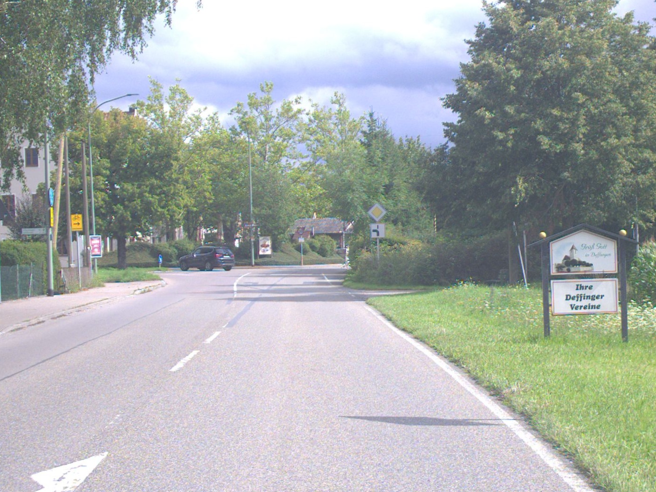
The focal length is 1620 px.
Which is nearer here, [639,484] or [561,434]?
[639,484]

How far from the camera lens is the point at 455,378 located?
687 inches

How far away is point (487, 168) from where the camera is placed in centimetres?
5052

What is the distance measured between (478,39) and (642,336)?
2831 cm

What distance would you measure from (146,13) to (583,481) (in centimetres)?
2787

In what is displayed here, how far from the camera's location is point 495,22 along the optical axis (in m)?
50.7

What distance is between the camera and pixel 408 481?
9.96 meters

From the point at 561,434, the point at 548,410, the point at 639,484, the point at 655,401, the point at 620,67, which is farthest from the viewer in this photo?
the point at 620,67

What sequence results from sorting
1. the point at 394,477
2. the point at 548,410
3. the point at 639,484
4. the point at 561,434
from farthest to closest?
the point at 548,410 > the point at 561,434 > the point at 394,477 > the point at 639,484

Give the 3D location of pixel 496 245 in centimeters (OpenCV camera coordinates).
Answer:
(647, -3, 6218)

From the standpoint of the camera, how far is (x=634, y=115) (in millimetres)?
48057

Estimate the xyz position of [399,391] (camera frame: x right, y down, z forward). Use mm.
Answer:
(696, 1410, 15778)

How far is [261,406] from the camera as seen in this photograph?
47.6 feet

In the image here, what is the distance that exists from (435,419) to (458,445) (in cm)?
158

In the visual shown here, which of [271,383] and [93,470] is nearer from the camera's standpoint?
[93,470]

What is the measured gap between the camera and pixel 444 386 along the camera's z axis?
53.9ft

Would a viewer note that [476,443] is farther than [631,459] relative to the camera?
Yes

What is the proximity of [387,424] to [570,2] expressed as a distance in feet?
129

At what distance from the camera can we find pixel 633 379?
55.4 feet

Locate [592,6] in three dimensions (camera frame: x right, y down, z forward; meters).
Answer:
(8.05, -7.24, 49.23)

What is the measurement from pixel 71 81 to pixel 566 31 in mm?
22070

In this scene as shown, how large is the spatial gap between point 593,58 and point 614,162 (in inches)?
122

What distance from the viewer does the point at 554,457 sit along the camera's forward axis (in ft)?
36.2
